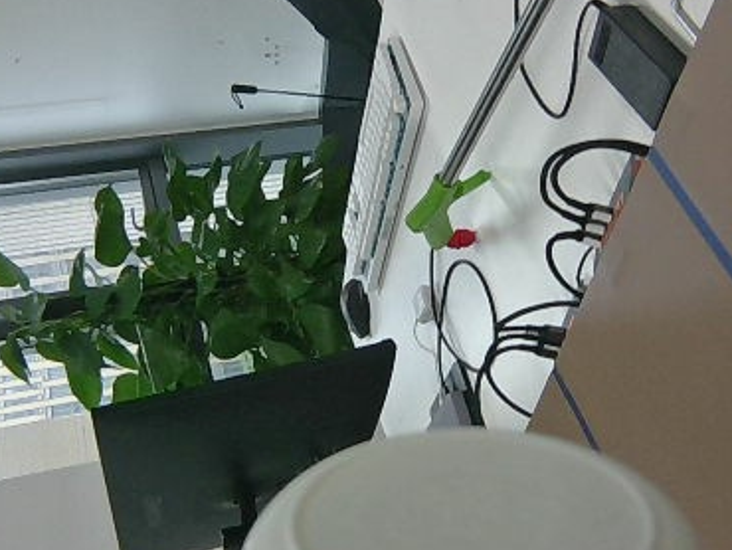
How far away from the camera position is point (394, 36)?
1.232 metres

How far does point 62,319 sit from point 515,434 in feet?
9.715

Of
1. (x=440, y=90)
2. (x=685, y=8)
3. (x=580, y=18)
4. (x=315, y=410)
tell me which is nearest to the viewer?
(x=685, y=8)

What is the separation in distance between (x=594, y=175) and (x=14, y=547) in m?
2.150

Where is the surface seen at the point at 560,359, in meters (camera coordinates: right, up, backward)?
(0.160, -0.069, -0.755)

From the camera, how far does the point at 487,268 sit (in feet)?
3.496

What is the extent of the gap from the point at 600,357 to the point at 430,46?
1.848 ft

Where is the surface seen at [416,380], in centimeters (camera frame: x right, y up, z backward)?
(7.6, -15.8, -137.8)

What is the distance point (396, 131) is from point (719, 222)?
72.2cm

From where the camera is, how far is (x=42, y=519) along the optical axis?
8.227ft

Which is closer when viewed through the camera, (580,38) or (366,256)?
(580,38)

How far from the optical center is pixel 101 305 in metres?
2.940

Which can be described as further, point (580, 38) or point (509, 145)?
point (509, 145)

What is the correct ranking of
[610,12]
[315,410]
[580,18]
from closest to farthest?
[610,12], [580,18], [315,410]

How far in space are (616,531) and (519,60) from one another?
0.714m

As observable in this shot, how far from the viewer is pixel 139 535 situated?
3.780 feet

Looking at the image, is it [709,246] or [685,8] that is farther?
[685,8]

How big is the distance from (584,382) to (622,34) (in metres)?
0.268

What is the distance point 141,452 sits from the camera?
98.1 cm

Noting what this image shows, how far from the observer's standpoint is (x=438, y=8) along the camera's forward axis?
1.078 metres

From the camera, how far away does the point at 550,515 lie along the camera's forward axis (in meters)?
0.115

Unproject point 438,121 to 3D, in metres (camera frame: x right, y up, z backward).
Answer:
(0.090, 0.190, -1.135)

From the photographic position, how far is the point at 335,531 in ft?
0.374
